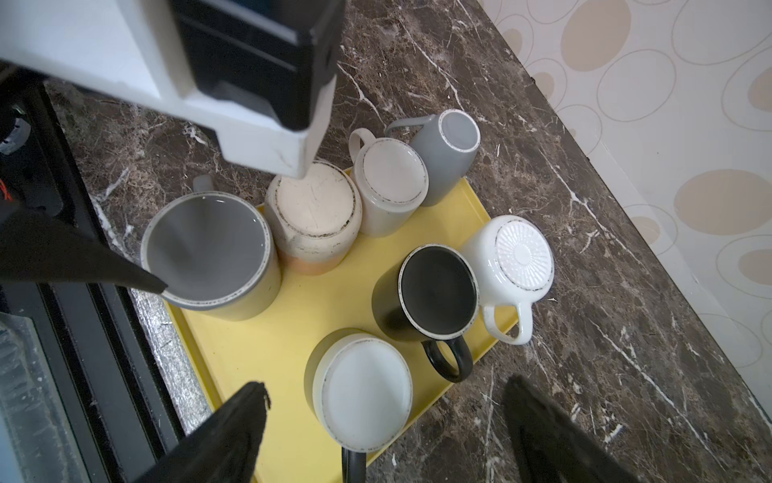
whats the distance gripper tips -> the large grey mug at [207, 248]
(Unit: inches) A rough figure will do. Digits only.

6

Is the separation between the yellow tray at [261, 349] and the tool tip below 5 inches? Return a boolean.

false

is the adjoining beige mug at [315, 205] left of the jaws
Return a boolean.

true

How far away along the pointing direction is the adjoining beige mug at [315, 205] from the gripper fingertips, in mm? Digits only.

158

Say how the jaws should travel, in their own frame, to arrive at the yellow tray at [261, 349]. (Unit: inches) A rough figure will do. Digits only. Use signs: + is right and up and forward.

-5, -5, 5

